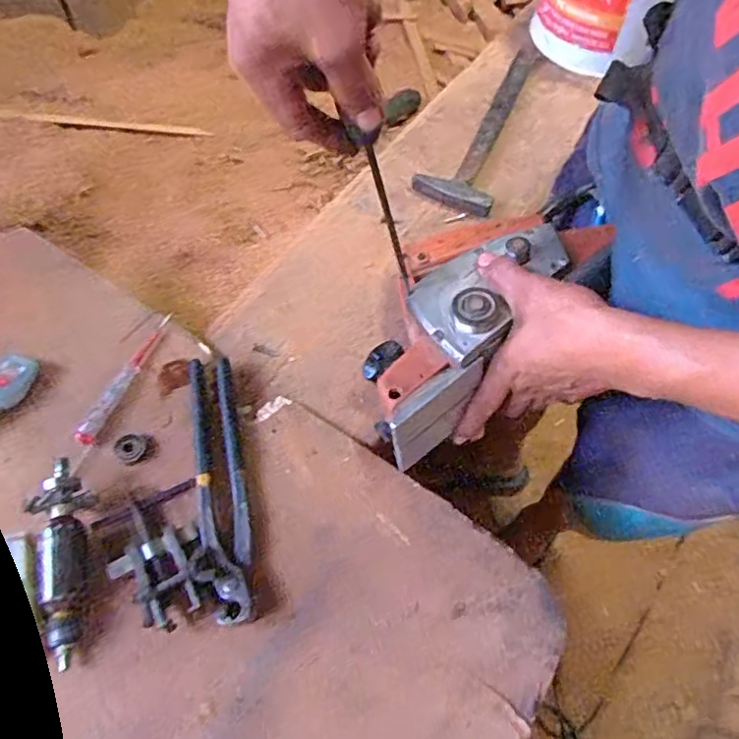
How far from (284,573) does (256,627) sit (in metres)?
0.04

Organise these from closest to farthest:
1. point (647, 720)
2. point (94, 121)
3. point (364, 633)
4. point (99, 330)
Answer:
point (364, 633)
point (99, 330)
point (94, 121)
point (647, 720)

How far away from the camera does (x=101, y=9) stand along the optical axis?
1.08 m

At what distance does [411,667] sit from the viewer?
1.391ft

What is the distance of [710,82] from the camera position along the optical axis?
26.9 cm

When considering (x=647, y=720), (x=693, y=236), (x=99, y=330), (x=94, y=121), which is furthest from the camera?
(x=647, y=720)

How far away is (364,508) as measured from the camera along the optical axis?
47.8 cm

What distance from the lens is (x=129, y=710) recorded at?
1.279 feet

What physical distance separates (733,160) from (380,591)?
355 millimetres

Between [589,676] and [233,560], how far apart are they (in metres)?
1.01

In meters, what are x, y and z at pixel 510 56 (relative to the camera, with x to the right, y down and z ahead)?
(0.185, -0.411, 0.772)

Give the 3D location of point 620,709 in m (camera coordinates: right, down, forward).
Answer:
(0.471, 0.637, 1.104)

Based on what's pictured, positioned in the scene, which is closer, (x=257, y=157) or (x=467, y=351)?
(x=467, y=351)

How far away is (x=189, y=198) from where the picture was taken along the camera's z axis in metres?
0.78

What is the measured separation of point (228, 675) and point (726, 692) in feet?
3.57

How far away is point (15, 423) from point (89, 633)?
0.619 feet

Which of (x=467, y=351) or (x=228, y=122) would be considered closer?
(x=467, y=351)

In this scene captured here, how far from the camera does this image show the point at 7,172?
0.70m

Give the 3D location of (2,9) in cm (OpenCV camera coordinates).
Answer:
(-60.3, -59.2, 96.7)

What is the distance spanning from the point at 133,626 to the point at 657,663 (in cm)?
111.0

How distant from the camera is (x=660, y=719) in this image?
3.496 feet

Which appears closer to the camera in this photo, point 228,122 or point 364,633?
point 364,633

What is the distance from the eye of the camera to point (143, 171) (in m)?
0.79
